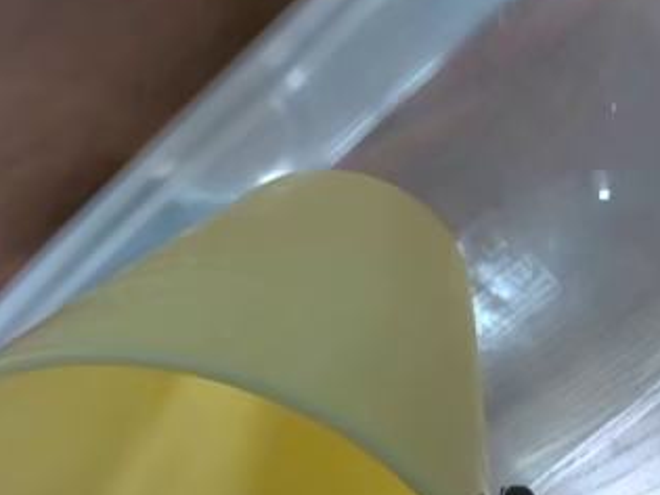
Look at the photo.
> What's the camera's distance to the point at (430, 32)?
10.5 in
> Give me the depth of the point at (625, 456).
10.3 in
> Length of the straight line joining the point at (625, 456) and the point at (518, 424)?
1.8 in
